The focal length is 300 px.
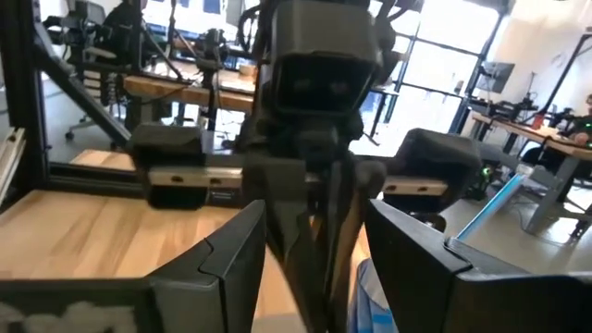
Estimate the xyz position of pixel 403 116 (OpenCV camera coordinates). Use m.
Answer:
(1.807, -0.785, 4.967)

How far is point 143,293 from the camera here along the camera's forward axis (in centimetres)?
3.4

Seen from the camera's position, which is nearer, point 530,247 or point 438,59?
point 530,247

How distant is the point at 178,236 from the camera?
1.545ft

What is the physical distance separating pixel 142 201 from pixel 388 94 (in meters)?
4.72

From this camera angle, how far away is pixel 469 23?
4426 millimetres

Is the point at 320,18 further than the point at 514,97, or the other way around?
the point at 514,97

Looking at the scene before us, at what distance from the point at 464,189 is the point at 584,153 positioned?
10.299 feet

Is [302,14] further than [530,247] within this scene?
No

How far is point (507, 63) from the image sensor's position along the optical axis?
11.342ft

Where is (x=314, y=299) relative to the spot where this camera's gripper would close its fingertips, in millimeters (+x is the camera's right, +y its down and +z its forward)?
(-3, 36, 11)

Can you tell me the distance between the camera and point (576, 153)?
2413 millimetres

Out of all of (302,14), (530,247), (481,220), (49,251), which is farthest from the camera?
(530,247)

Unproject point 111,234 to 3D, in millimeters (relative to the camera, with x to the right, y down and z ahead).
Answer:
(-272, 105, 442)

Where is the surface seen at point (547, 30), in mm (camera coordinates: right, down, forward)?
(3091, -1631, 3634)

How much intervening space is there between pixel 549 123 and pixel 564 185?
0.87 metres

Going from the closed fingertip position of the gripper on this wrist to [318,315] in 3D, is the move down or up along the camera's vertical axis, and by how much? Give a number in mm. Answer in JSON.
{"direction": "down", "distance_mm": 41}

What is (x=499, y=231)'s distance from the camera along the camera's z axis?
264.2cm

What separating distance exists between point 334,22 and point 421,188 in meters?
0.11

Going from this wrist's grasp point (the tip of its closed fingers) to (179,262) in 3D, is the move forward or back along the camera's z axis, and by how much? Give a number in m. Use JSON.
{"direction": "back", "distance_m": 0.046}

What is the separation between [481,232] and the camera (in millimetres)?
2552

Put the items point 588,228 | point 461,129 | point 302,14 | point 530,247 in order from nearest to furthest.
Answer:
point 302,14 < point 530,247 < point 588,228 < point 461,129

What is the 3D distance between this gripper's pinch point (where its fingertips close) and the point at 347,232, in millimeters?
35

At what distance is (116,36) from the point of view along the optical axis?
164.8 centimetres

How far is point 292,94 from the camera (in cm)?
15.6
